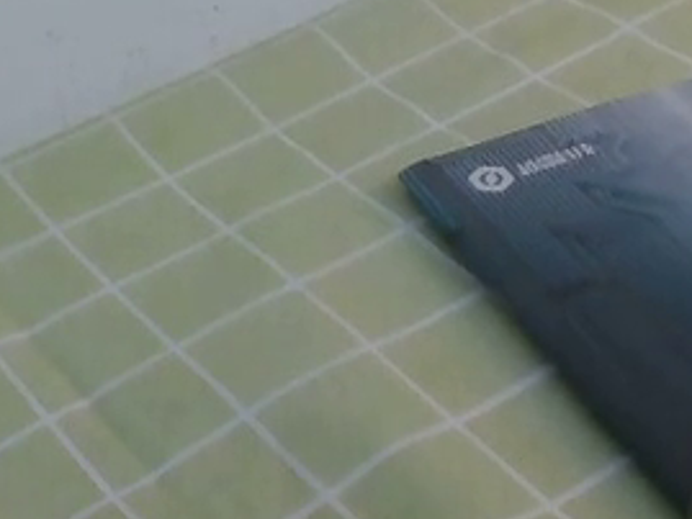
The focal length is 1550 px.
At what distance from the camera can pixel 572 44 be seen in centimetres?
68.4

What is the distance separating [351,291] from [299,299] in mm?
19

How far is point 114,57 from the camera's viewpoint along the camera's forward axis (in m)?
0.655

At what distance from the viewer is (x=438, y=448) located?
501 mm

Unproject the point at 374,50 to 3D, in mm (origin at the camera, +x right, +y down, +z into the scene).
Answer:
(13, -93, 689)

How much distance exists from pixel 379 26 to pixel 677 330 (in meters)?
0.232

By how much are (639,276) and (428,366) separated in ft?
0.280

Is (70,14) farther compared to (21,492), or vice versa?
(70,14)

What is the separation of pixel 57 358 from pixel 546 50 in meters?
0.265

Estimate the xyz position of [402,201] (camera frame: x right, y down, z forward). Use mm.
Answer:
(22, -22, 603)

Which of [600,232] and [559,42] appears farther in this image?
[559,42]

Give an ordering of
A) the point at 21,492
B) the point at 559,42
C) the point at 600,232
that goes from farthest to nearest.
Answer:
the point at 559,42
the point at 600,232
the point at 21,492

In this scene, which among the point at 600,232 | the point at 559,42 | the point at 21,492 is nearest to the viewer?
the point at 21,492

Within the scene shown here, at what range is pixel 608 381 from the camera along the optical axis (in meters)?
0.520

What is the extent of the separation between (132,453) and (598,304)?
169 mm

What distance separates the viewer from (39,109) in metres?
0.645

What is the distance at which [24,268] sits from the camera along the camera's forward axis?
58.3 centimetres

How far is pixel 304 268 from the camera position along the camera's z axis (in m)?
0.575

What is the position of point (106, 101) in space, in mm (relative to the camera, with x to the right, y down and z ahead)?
(-103, -68, 662)

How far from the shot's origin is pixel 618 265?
56.5 centimetres

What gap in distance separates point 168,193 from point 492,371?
16.1cm

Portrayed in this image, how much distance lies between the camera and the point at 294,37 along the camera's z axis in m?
0.704

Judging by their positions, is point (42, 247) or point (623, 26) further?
point (623, 26)
